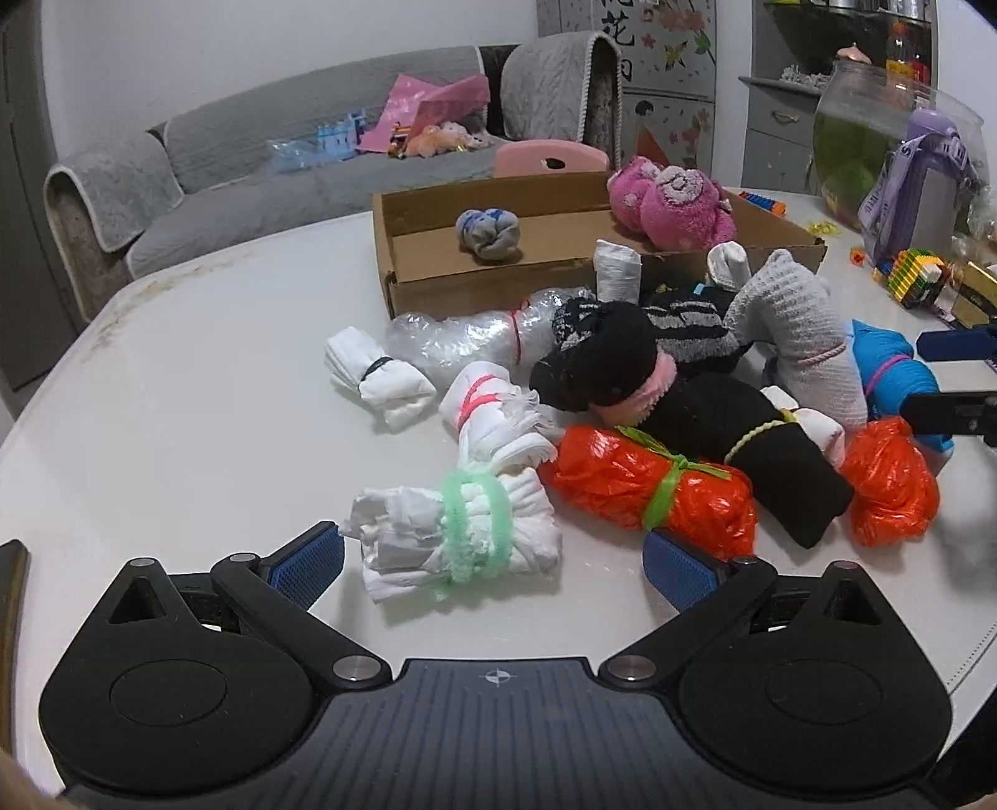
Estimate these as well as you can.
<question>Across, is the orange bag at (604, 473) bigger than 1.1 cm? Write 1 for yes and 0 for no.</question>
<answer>1</answer>
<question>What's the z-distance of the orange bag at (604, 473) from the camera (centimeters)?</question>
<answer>15.0 cm.</answer>
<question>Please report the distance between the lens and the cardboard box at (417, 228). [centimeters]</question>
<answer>40.8 cm.</answer>
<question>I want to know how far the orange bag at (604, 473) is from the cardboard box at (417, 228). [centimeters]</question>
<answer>34.5 cm.</answer>
